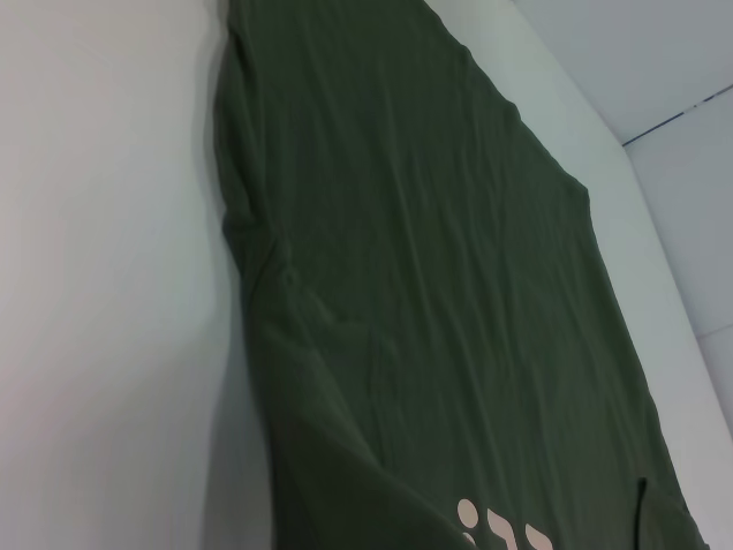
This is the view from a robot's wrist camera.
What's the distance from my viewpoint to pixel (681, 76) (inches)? 43.6 inches
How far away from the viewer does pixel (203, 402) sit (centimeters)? 24.0 centimeters
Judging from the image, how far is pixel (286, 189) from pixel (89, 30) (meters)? 0.104 meters
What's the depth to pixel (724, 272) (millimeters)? 1035 millimeters
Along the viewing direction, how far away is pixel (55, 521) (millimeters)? 184 millimeters
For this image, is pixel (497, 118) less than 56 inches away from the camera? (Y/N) Y
